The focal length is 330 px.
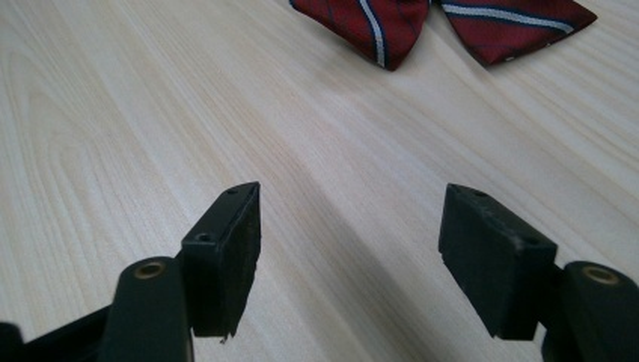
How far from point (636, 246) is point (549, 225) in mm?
30

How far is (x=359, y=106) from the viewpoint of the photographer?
0.163 m

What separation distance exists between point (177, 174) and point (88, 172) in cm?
5.0

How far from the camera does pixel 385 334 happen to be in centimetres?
12.4

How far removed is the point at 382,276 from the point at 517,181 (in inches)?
2.82

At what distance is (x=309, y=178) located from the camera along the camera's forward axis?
0.152 meters

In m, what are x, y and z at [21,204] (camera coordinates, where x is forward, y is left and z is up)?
(0.166, 0.152, -0.012)

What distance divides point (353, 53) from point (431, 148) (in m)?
0.068

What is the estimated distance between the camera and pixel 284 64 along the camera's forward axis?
17.9 centimetres

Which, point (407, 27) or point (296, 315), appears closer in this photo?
point (296, 315)

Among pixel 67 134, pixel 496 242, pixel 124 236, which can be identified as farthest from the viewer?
pixel 67 134

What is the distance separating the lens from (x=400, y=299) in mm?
128

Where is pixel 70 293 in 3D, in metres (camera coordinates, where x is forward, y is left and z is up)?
(0.145, 0.111, -0.050)

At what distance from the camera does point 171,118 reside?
0.175 metres

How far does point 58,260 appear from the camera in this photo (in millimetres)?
152

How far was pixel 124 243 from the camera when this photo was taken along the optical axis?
0.151 m

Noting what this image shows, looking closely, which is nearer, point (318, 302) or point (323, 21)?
point (318, 302)
